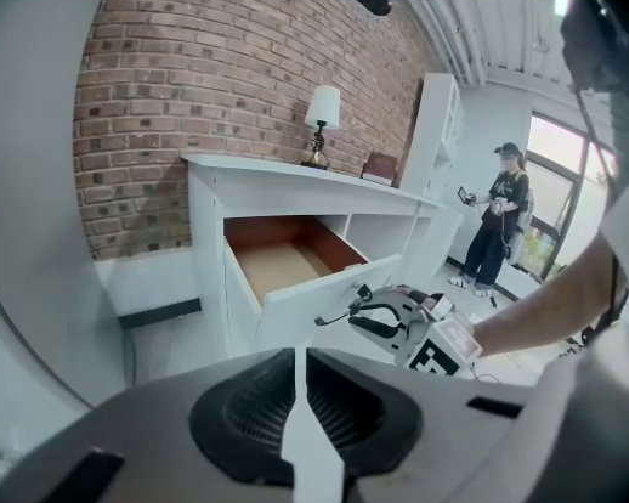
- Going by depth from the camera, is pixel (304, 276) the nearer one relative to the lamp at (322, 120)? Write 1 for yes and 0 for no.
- 1
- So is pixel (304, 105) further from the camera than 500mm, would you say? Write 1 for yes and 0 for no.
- 1
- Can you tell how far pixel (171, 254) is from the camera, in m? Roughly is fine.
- That's 0.65m.
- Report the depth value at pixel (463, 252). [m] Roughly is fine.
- About 2.39m from the camera.
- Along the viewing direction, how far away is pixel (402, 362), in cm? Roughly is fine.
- Roughly 23cm.
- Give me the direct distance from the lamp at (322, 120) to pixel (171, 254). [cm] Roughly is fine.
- Straight line: 87cm.
